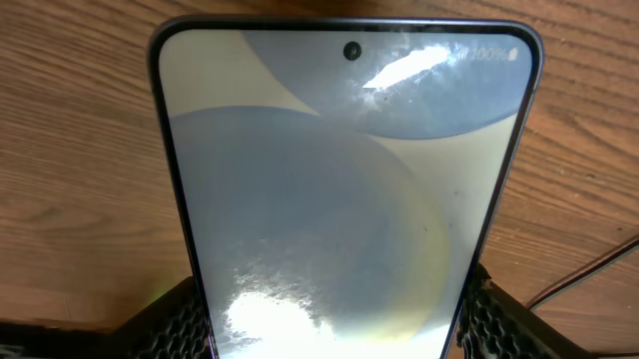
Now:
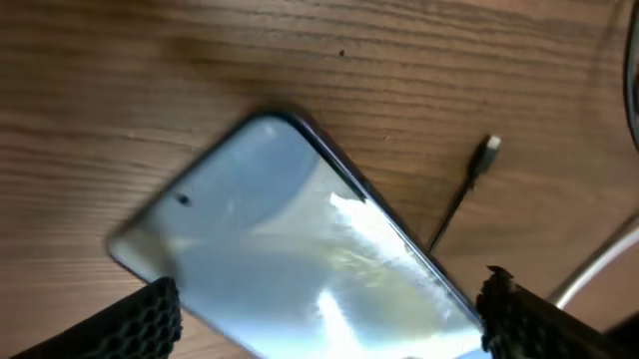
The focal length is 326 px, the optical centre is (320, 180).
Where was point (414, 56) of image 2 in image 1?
out of view
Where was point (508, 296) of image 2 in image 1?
on the gripper
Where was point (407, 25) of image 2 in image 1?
out of view
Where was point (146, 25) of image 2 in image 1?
out of view
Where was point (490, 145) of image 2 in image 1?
out of view
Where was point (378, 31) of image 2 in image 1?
out of view
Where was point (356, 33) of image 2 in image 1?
out of view
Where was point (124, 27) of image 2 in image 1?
out of view
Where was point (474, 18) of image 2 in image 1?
out of view
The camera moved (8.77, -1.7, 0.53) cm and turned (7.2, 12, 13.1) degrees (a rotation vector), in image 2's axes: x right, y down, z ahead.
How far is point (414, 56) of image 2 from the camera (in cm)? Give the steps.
Match in image 1: out of view, so can't triangulate
Depth by eye ≈ 17.2 cm
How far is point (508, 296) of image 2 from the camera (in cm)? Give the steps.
Match in image 1: it moves with the camera, so can't triangulate
Depth by eye ≈ 8.7 cm
